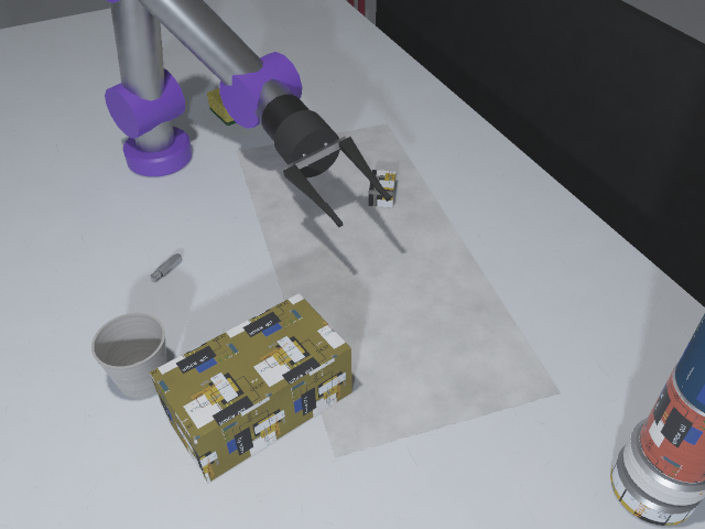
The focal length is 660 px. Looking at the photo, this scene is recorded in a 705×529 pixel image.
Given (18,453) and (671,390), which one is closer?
(671,390)

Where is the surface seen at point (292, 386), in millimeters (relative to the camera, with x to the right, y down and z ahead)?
(-64, 129, 703)

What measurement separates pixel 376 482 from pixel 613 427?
0.279 m

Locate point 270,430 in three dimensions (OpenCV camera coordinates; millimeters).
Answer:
(-90, 181, 726)

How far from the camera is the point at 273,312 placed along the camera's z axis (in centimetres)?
76.9

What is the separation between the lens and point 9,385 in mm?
806

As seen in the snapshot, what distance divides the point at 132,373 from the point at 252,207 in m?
0.381

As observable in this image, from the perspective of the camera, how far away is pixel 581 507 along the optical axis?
2.251ft

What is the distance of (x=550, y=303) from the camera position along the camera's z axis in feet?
2.922

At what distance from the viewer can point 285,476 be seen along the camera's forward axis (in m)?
0.715

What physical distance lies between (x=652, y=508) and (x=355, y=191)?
0.623 metres

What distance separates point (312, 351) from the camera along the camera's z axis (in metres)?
0.727

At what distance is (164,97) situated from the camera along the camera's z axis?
104.4 centimetres

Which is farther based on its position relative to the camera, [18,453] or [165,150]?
[165,150]

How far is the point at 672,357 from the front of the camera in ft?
2.701

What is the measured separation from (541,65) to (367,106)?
0.377 metres

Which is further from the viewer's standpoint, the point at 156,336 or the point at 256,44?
the point at 256,44
